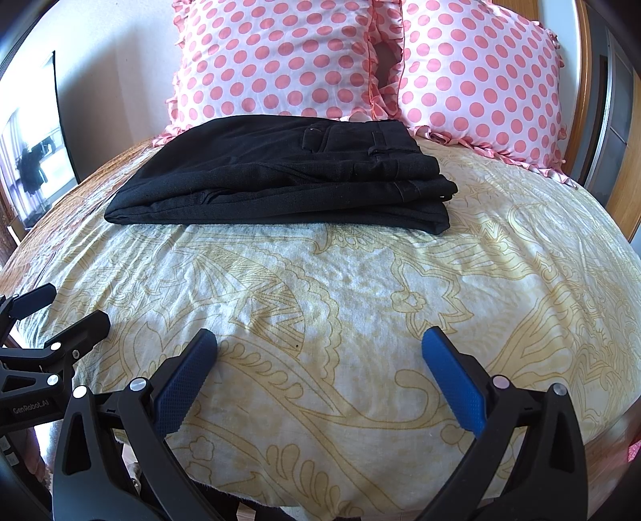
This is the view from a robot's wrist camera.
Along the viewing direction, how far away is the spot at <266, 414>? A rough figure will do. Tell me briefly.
About 9 cm from the camera.

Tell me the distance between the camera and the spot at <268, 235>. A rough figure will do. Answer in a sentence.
The depth is 17 cm.

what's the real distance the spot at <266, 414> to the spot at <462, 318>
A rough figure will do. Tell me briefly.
Straight line: 11 cm.

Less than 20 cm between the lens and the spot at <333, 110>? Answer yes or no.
no

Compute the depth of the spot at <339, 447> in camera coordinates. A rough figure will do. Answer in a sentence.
Its depth is about 8 cm.

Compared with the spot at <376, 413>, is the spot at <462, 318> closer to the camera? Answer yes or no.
no

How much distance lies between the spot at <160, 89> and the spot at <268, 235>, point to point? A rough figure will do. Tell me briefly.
Roughly 69 cm in a straight line.

